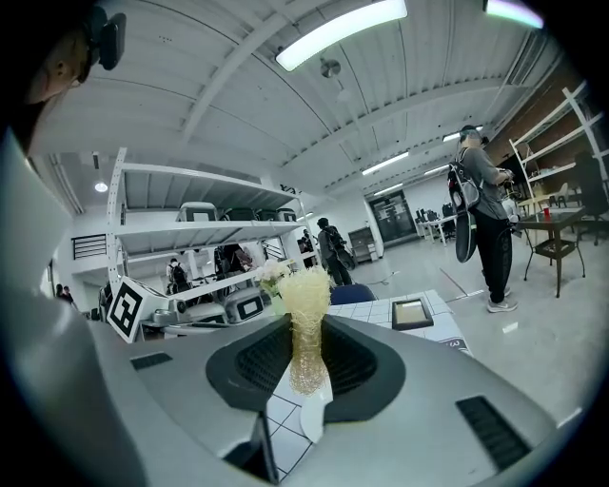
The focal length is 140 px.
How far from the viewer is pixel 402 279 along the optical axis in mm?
2413

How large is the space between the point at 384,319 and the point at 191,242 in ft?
4.972

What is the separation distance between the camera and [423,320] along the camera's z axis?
0.295 metres

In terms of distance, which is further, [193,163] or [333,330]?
[193,163]

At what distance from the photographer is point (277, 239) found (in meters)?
2.333

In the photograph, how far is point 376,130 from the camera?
2198 millimetres

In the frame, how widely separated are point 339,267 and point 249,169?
2465mm

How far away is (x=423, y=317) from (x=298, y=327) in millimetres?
409

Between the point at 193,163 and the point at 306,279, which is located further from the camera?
the point at 193,163

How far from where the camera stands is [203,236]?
1083 millimetres

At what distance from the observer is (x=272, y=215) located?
5.346 feet

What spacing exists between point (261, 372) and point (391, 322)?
0.436 meters

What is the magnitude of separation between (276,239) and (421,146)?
4.227 meters

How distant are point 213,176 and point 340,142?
219.9cm

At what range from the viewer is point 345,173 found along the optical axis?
3.745m

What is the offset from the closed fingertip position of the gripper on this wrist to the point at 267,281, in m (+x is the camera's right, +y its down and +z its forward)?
(-0.168, 0.106, 0.504)

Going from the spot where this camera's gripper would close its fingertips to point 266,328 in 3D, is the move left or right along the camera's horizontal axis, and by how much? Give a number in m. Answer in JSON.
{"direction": "left", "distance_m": 0.018}

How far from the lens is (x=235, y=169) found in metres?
2.171

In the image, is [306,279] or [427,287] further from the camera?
[427,287]

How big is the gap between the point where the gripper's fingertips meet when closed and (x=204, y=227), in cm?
103.6

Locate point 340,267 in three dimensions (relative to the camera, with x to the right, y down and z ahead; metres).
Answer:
(0.627, 0.438, 2.708)

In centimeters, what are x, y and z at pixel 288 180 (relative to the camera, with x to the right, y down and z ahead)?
(-41.3, -142.7, 298.5)

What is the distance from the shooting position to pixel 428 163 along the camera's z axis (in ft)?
11.276

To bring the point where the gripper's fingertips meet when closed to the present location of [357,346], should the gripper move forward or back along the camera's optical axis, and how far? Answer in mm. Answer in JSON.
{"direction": "back", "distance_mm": 42}

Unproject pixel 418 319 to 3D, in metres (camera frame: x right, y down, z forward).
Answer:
(0.303, 0.203, 0.311)

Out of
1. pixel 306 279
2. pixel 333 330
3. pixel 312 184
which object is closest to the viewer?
pixel 333 330

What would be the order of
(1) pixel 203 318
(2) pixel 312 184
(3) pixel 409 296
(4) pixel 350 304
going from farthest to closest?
(2) pixel 312 184
(1) pixel 203 318
(4) pixel 350 304
(3) pixel 409 296
